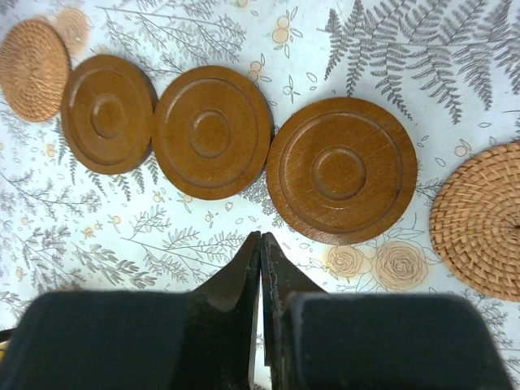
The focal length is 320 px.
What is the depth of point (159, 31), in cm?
27.5
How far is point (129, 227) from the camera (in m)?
0.32
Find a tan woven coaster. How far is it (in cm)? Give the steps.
Location: (475, 211)
Endpoints: (474, 158), (474, 288)
Apparent size = 288 - 158 = 130 px
True size: about 9.1 cm
Depth = focal length * true size / apparent size = 320 * 9.1 / 130 = 22.4 cm
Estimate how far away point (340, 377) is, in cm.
2.8
